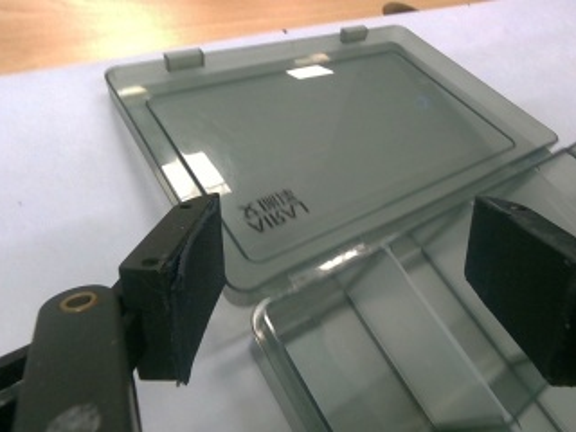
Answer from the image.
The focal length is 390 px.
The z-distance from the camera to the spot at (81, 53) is 236 mm.
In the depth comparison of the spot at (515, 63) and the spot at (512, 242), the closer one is the spot at (512, 242).
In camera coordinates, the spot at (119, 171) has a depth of 174 mm.
